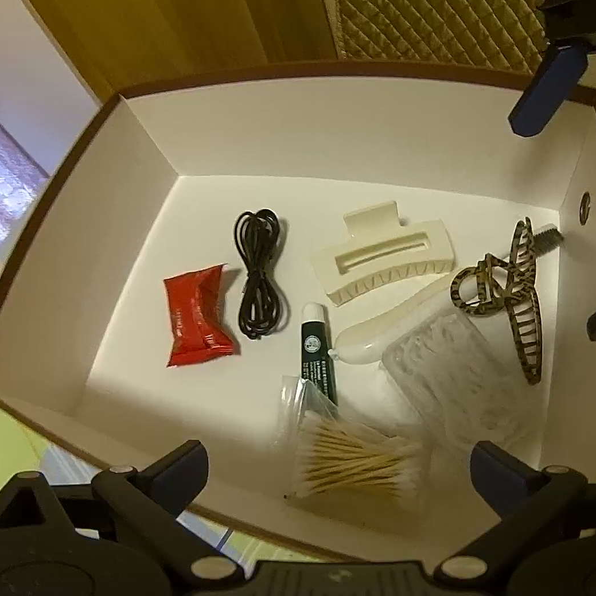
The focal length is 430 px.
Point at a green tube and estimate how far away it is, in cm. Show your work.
Pixel: (316, 358)
Edges: (311, 302), (318, 388)
Apparent size = √((318 - 311)² + (388 - 302)²) = 86 px
Physical size ≈ 5.7 cm
Depth = focal length × physical size / apparent size = 430 × 5.7 / 86 = 28.5 cm
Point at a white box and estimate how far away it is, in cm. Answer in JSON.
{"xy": [61, 298], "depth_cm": 26.6}
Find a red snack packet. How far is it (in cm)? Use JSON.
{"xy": [197, 315], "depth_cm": 27.6}
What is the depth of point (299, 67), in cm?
22.5
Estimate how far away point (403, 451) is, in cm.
21.8
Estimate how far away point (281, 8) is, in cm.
59.7
